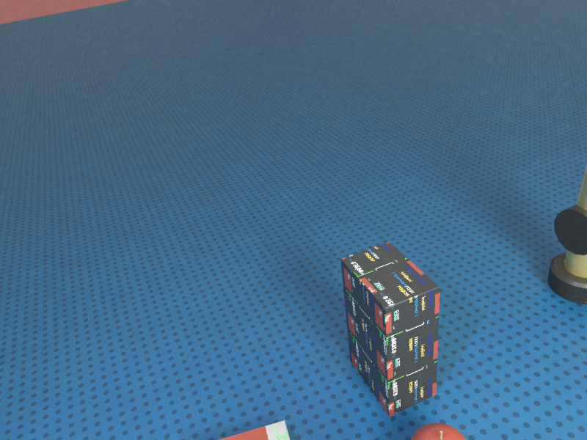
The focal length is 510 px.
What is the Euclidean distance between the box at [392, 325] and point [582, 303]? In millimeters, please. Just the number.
342

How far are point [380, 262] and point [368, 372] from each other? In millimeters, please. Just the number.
142

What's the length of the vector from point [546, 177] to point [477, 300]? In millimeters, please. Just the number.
401

